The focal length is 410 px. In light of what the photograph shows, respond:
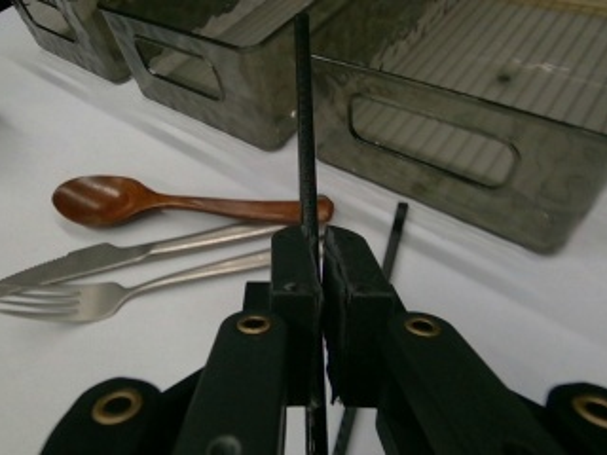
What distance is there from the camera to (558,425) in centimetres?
5.7

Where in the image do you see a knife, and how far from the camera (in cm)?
[88, 258], 23.8 cm

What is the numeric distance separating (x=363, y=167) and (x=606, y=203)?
0.413 ft

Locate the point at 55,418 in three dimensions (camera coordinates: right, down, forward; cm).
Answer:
(-11.8, 9.1, 18.6)

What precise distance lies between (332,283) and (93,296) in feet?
0.612

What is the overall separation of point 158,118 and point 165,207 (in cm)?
10.8

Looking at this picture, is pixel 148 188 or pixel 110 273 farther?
pixel 148 188

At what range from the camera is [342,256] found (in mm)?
86

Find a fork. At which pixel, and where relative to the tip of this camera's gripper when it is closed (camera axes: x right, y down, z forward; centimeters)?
[99,300], offset (-11.4, 3.4, 10.8)

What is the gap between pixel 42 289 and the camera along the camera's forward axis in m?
0.229

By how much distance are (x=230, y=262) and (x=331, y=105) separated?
0.102 metres

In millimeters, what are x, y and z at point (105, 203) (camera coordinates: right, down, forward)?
(-125, -15, 250)

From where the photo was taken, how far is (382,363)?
2.92 inches

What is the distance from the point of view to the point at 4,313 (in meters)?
0.225

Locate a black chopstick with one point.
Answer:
[304, 122]

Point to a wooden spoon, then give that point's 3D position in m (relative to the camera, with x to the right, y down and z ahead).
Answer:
[109,201], at (-0.122, -0.016, 0.250)

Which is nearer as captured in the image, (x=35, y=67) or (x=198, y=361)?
(x=198, y=361)

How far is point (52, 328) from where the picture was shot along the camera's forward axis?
21.6cm

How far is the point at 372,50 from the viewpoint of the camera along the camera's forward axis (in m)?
0.284

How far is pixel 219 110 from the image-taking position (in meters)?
0.280

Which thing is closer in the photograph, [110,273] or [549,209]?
[549,209]
